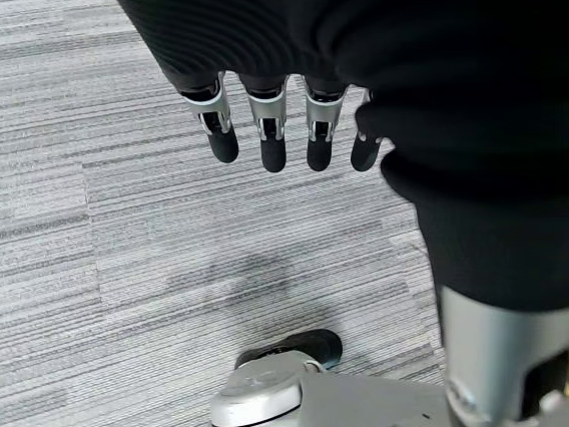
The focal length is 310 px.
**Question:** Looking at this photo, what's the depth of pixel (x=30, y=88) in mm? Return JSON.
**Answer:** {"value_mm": 626}

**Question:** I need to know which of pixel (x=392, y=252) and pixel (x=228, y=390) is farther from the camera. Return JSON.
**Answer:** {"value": "pixel (x=392, y=252)"}

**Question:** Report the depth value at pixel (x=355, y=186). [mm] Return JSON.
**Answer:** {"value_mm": 647}

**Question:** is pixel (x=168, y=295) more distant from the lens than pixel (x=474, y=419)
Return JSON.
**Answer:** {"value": true}

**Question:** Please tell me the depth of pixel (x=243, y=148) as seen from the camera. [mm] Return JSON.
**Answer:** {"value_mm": 640}

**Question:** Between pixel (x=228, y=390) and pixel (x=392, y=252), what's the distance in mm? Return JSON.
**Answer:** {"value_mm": 415}

